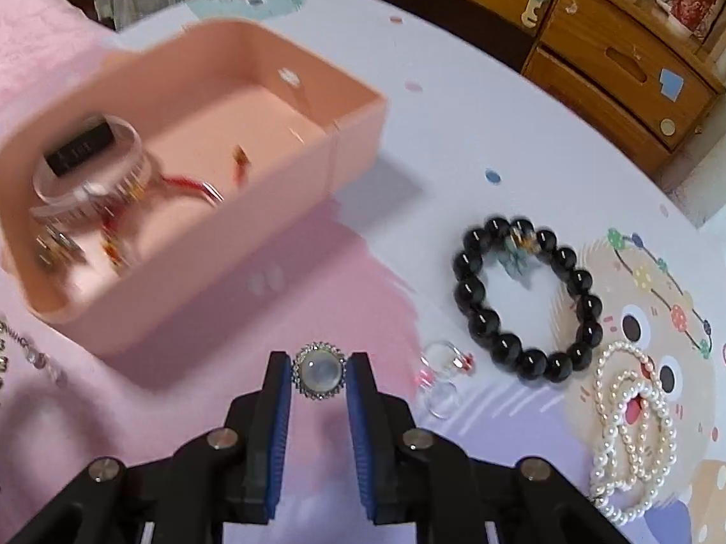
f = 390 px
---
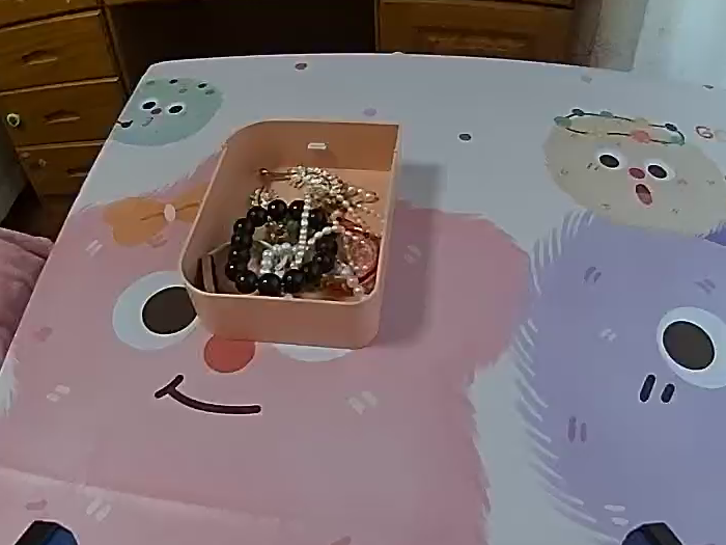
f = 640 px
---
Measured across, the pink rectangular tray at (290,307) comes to 14.0 centimetres.
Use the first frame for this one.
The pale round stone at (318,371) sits 13.4 centimetres from the camera.
